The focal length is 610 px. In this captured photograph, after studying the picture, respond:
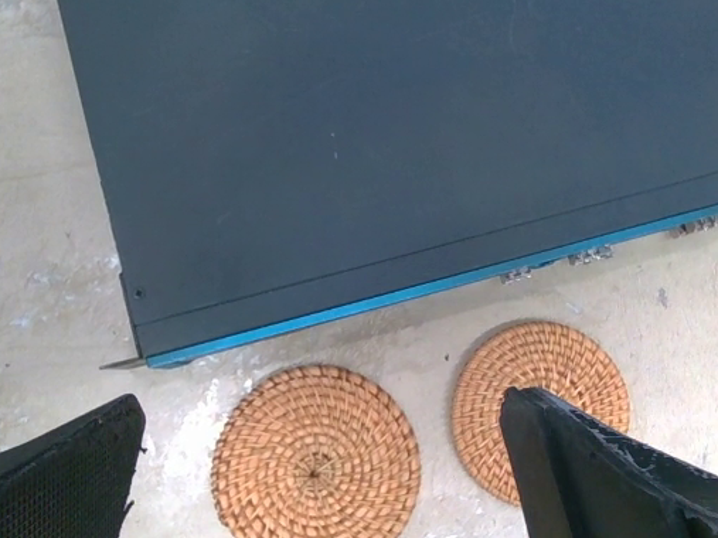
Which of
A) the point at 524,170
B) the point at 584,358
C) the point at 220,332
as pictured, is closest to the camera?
the point at 220,332

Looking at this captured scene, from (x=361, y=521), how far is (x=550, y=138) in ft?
0.71

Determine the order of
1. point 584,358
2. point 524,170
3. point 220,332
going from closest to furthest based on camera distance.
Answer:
point 220,332
point 524,170
point 584,358

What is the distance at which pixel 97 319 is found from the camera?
319mm

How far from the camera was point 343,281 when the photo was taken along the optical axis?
0.942 ft

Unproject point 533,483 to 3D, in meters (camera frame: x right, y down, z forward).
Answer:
(0.037, 0.046, 0.127)

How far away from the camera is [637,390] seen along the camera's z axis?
0.33 metres

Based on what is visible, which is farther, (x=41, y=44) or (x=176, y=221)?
(x=41, y=44)

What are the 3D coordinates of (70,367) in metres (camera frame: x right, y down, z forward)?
(-0.150, 0.051, 0.315)

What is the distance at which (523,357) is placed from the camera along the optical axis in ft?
1.06

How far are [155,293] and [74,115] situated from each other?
12.6 cm

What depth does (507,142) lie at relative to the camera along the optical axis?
0.30 meters

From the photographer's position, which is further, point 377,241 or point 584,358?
point 584,358

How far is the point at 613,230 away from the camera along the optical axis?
300 millimetres

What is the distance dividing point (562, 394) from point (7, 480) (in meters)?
0.29

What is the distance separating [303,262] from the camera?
28.9 cm

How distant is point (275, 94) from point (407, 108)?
0.07 metres

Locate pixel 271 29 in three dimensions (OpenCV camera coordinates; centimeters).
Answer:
(-4.3, -11.8, 30.6)

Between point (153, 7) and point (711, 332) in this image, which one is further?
point (711, 332)

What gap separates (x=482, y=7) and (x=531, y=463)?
10.15 inches

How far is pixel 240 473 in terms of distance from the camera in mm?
307

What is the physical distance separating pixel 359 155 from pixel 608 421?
194 mm

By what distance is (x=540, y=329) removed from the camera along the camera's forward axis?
0.33 m
